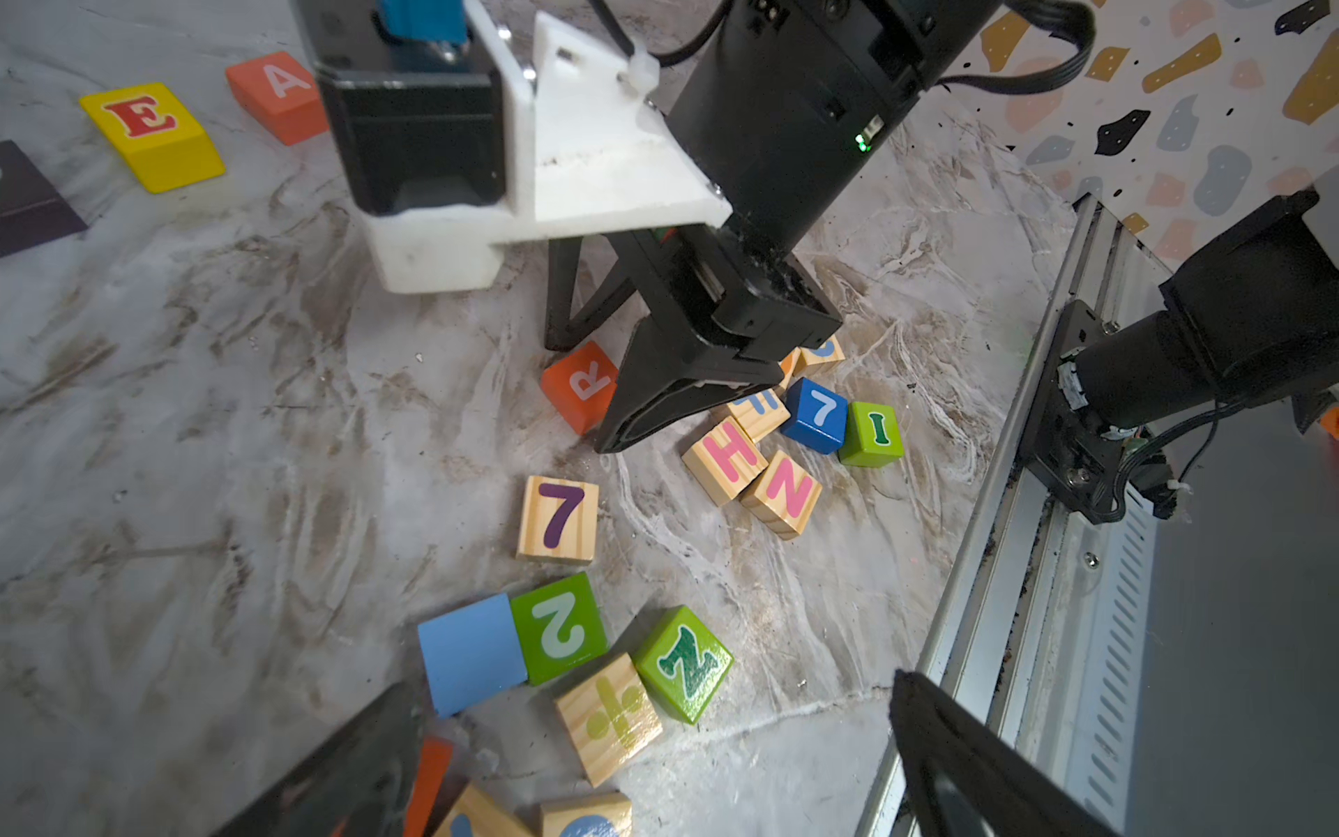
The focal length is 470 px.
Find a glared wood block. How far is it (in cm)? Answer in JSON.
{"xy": [685, 660], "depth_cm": 17.9}
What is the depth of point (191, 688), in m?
0.145
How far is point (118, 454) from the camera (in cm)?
15.9
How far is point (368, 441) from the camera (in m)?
0.187
